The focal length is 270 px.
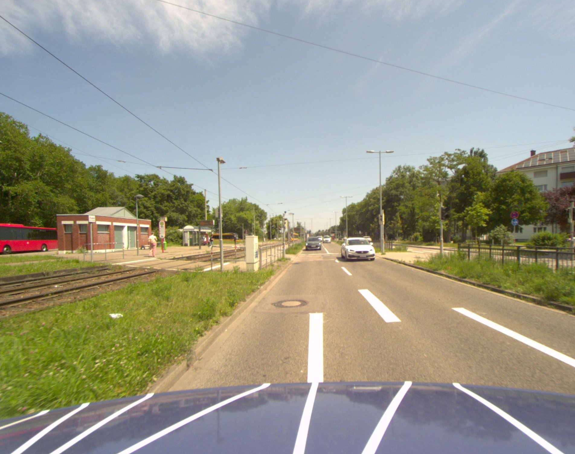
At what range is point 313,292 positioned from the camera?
8073 mm

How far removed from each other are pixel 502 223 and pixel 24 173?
77.7m

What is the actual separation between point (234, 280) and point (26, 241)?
3618cm

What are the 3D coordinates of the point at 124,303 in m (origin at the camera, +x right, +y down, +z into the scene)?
(-3.21, 1.56, 5.82)

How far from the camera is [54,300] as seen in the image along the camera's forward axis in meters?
7.84

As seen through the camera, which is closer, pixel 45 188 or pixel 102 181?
pixel 45 188

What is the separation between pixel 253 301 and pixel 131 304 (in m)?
2.51

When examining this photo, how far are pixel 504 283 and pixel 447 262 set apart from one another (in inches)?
165

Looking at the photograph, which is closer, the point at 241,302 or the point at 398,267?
the point at 241,302

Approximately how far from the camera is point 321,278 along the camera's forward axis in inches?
427

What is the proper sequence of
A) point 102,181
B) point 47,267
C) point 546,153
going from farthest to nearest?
point 102,181 → point 546,153 → point 47,267

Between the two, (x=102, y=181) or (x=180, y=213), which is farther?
(x=102, y=181)

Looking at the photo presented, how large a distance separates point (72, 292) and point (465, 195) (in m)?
49.7

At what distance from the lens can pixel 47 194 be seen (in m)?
52.1

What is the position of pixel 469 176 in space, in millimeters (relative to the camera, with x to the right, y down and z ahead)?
(29813, -8269, 42462)

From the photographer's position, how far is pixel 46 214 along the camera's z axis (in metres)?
54.3

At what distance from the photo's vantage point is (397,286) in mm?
7684

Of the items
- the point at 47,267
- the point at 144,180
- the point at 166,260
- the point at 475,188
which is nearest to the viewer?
the point at 47,267

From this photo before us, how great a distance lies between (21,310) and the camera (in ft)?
23.2

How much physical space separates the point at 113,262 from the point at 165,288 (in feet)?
39.2

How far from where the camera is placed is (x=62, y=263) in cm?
1482

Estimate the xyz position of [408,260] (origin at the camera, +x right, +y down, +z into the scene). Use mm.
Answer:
(6211, 1694, 13329)

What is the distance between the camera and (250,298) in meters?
7.01
